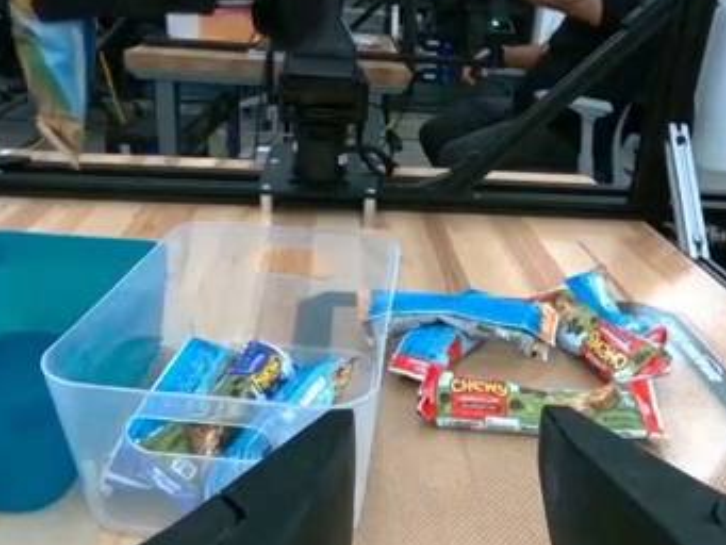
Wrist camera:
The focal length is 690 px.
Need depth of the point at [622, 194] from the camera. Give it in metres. 0.792
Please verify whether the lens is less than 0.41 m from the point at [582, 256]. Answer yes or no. No
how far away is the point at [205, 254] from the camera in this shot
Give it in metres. 0.525
